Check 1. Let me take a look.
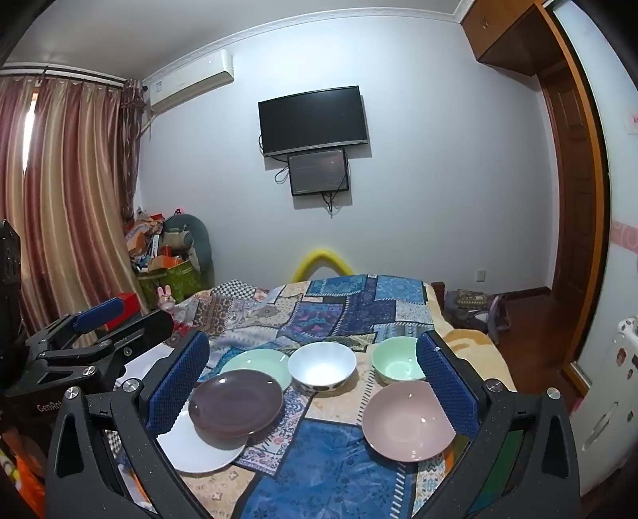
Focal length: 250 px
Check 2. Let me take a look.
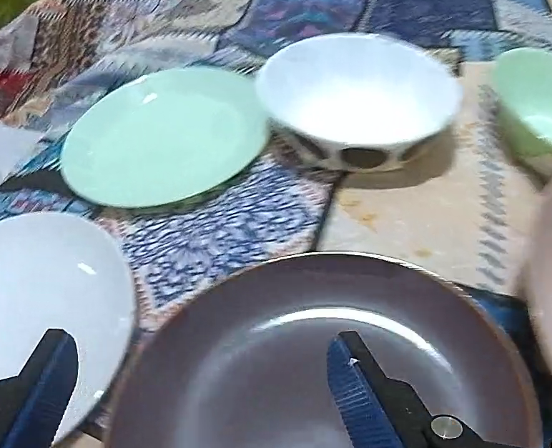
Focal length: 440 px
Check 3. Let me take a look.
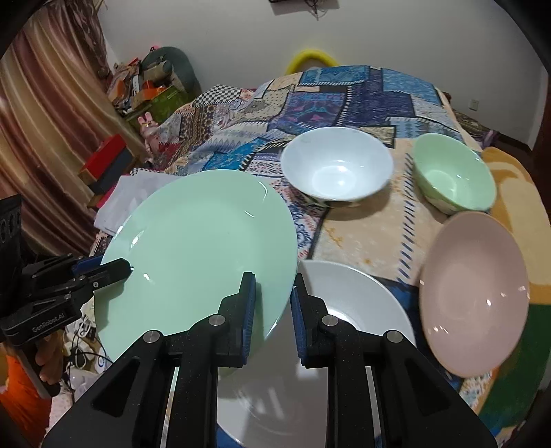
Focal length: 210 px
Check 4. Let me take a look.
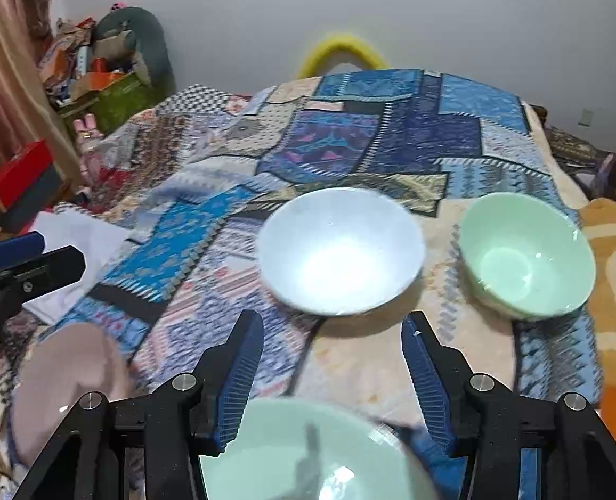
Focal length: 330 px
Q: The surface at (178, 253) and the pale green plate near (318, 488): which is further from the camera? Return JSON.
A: {"value": "surface at (178, 253)"}
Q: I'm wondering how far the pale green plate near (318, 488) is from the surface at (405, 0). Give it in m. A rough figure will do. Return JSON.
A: {"value_m": 1.5}
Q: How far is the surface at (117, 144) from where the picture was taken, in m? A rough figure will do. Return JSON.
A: {"value_m": 0.8}
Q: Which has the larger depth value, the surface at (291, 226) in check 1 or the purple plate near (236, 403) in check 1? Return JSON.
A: {"value": "surface at (291, 226) in check 1"}
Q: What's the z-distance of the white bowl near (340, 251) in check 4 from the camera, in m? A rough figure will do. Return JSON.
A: {"value_m": 0.3}
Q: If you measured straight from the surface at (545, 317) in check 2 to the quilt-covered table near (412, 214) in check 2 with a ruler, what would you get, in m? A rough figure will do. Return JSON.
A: {"value_m": 0.1}
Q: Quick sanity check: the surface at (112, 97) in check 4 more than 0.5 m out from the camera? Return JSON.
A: {"value": true}
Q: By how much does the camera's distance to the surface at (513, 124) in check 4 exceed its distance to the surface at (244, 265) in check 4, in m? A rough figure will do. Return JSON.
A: {"value_m": 0.2}
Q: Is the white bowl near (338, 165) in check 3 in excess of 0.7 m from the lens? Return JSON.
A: {"value": false}
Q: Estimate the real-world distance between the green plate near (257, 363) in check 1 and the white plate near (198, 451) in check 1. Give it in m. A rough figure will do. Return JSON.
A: {"value_m": 0.3}
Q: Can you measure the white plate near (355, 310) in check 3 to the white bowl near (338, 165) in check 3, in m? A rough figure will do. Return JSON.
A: {"value_m": 0.2}
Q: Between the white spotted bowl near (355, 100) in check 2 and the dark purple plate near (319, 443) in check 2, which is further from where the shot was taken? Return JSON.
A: {"value": "white spotted bowl"}
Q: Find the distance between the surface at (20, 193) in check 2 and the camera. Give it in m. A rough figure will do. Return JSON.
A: {"value_m": 0.3}
